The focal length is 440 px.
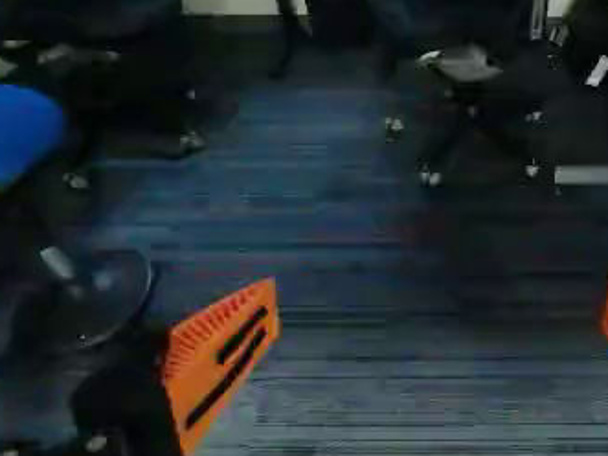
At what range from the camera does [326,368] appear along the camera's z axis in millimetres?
1104

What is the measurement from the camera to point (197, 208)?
1.605 metres

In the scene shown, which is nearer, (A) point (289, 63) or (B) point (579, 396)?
(B) point (579, 396)

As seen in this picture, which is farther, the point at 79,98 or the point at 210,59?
the point at 210,59

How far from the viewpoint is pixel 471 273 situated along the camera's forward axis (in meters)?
1.192

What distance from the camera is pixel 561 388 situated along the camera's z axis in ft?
3.032

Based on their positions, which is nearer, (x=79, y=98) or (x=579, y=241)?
(x=579, y=241)

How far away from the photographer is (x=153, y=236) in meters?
1.544

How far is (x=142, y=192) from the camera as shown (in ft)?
5.601

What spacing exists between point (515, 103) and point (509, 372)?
3.810 ft

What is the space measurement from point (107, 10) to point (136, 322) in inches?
37.55

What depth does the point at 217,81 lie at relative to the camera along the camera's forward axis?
87.42 inches

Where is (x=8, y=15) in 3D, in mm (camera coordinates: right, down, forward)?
(-832, -624, 1506)

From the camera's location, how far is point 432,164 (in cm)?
149.1

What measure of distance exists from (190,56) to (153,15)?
957 millimetres

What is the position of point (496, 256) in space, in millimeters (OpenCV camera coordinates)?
(555, 90, 1211)

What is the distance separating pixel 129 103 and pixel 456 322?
1671 millimetres

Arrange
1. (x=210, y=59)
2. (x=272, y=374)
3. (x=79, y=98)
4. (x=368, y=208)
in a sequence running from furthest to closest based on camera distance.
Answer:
(x=210, y=59)
(x=79, y=98)
(x=368, y=208)
(x=272, y=374)

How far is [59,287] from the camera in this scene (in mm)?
1335

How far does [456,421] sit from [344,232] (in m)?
0.647

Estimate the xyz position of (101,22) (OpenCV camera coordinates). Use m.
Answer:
(-0.575, -0.609, 1.464)

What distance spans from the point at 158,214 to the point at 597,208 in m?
1.436

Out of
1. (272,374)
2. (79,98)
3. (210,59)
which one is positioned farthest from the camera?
(210,59)
